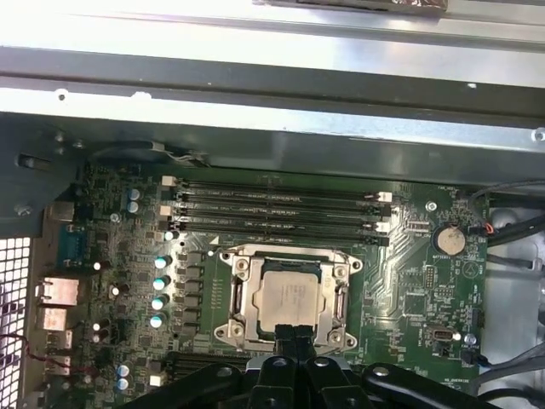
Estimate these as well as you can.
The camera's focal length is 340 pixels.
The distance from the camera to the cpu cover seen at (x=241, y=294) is 0.238 m.
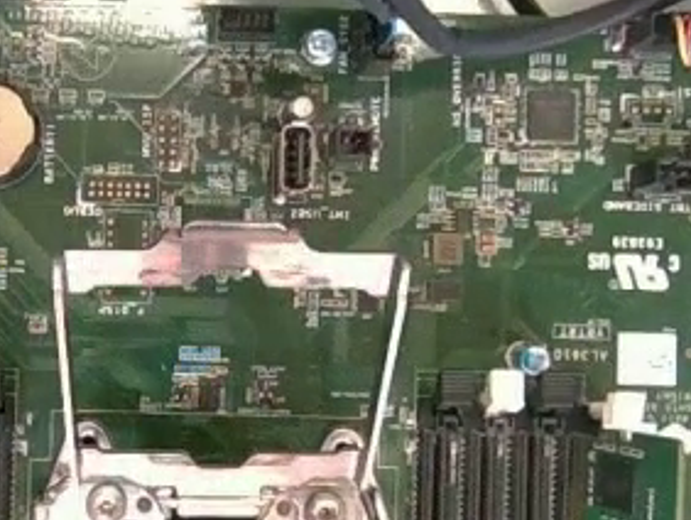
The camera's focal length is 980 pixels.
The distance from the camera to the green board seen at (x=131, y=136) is 0.209 m.
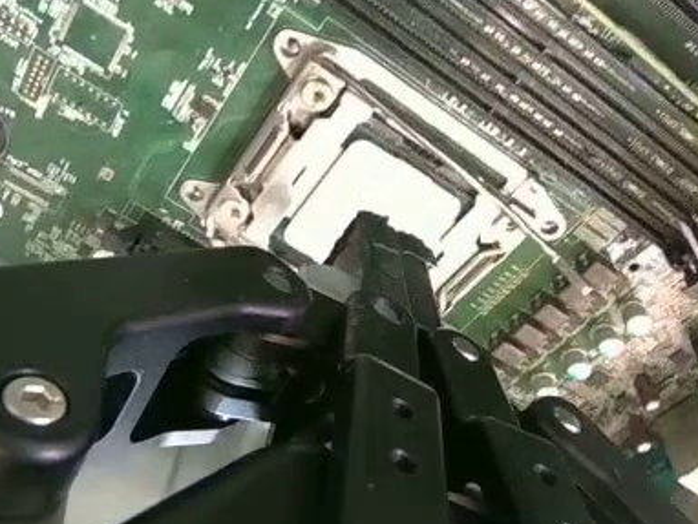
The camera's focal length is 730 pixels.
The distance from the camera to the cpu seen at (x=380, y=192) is 0.211 m.
